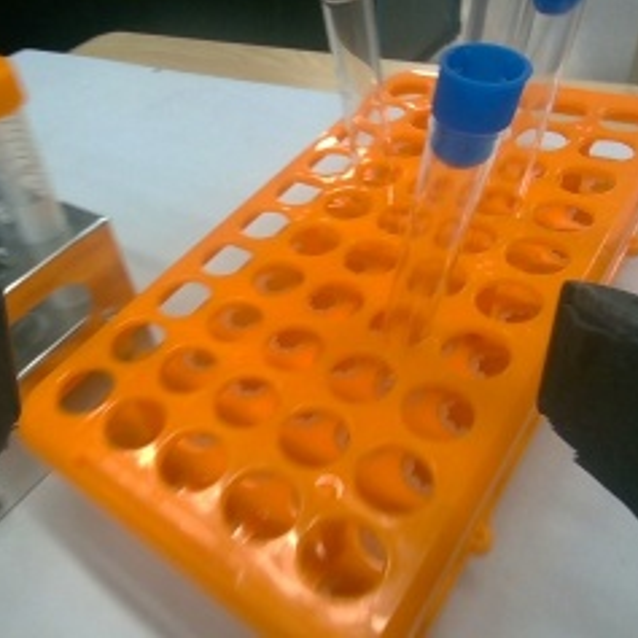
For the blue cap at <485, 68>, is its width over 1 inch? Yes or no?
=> No.
